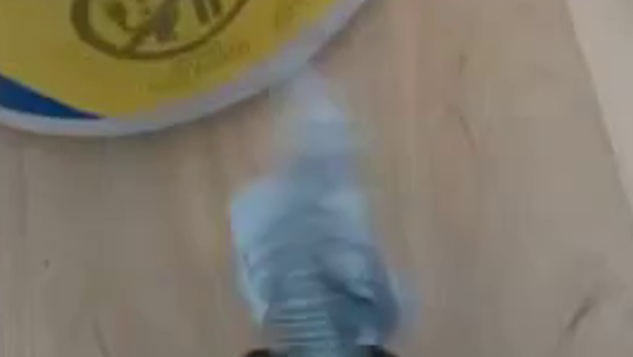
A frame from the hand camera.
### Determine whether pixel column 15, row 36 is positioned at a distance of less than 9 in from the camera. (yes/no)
yes

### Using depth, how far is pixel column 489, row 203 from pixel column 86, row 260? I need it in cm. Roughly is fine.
~7 cm

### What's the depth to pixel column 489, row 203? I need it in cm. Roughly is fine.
~12 cm

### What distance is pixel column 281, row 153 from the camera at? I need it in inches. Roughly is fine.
~5 in

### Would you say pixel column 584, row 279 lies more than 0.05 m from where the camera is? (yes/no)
yes

